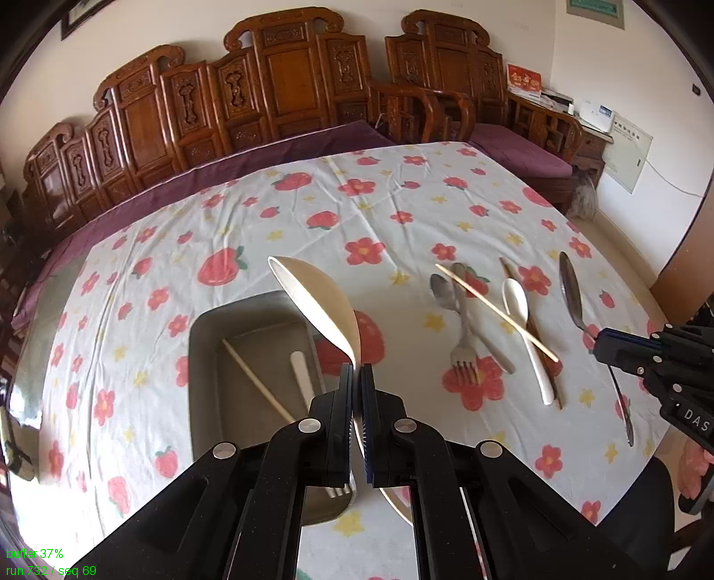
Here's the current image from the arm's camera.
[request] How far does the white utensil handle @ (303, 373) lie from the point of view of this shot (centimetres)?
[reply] 25.6 cm.
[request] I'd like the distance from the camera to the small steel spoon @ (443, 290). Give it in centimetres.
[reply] 31.4 cm.
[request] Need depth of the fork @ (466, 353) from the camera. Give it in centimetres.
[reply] 26.8 cm.
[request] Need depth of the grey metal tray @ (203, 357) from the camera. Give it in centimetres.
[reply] 24.6 cm.
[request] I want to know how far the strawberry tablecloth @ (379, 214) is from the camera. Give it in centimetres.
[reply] 41.8 cm.
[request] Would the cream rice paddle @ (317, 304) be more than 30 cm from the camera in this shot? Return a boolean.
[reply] False
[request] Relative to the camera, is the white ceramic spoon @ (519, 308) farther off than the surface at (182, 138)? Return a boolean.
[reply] False
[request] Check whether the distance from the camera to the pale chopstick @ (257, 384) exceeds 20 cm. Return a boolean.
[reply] True
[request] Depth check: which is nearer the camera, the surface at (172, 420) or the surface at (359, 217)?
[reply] The surface at (172, 420).
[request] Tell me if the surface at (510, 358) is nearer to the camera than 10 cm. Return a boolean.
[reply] False
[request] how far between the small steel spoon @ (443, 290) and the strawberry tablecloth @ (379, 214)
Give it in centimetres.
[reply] 17.6 cm.
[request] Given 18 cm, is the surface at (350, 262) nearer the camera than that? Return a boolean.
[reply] False
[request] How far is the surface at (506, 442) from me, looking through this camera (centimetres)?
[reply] 20.7 cm.
